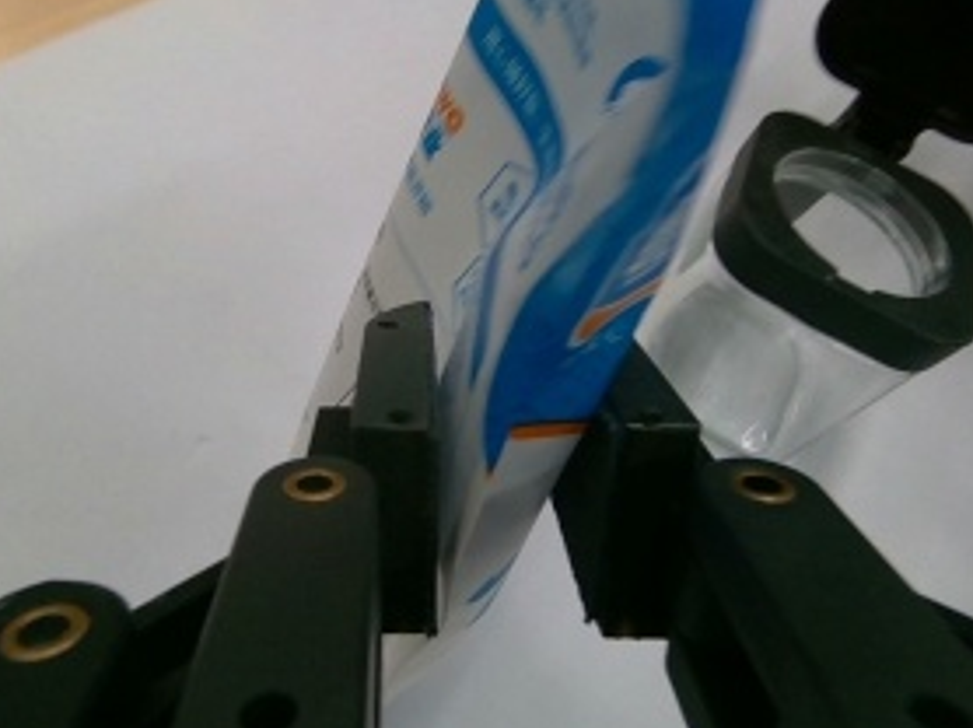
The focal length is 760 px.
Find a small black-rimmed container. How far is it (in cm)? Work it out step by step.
Pixel: (817, 306)
Edges: (709, 250), (915, 369)
Size in the image = sqrt((915 - 709)^2 + (369 - 250)^2) = 238 px
True size ≈ 6.3 cm
Distance = focal length * true size / size in the image = 760 * 6.3 / 238 = 20.1 cm
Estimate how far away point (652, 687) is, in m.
0.211
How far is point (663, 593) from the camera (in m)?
0.083
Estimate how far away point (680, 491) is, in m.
0.080
